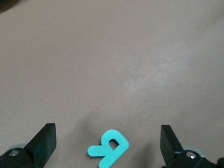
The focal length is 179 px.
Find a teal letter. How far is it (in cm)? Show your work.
Location: (109, 149)
Endpoints: (100, 141), (117, 159)
Size in the image = √((117 - 100)² + (159 - 141)²) = 25 px
Physical size ≈ 2.2 cm
Depth = focal length × physical size / size in the image = 179 × 2.2 / 25 = 15.8 cm
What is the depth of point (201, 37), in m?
0.224
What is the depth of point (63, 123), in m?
0.176
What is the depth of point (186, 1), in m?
0.247
